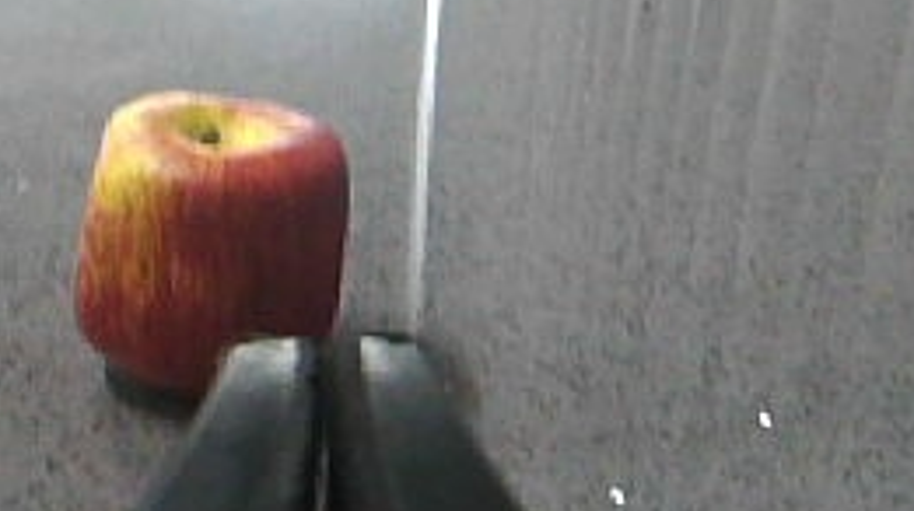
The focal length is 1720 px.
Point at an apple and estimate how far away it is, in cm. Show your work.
Position in the image: (211, 243)
Opposite edges: (192, 401), (230, 99)
Size in pixels = √((230 - 192)² + (401 - 99)²) = 304 px
True size ≈ 7.6 cm
Distance = focal length · true size / size in pixels = 1720 · 7.6 / 304 = 43.0 cm
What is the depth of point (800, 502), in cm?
39.5
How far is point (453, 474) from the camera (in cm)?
10.2
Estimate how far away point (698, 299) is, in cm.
49.8
